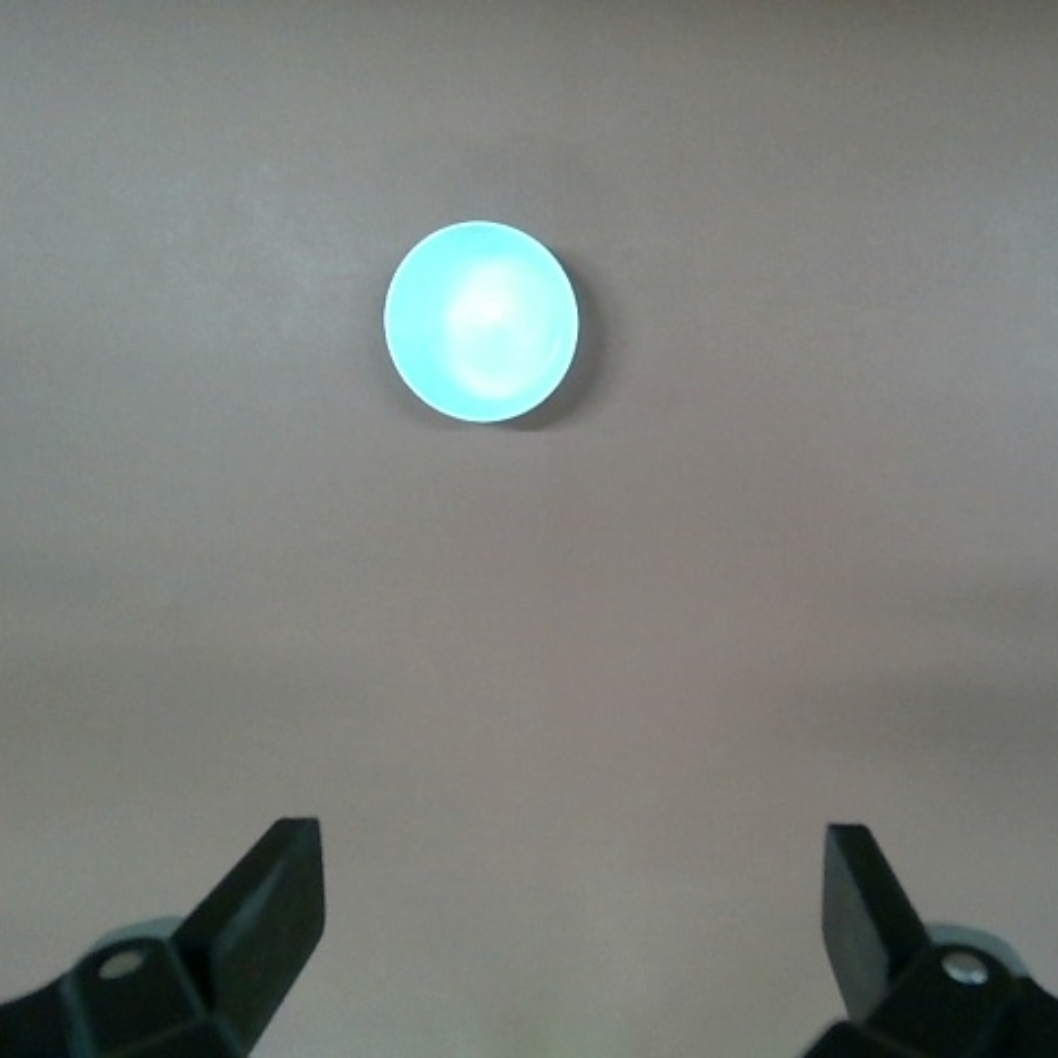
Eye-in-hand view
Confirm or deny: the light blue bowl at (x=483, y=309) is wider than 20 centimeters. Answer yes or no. No.
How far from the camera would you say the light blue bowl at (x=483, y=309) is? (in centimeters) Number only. 55.2
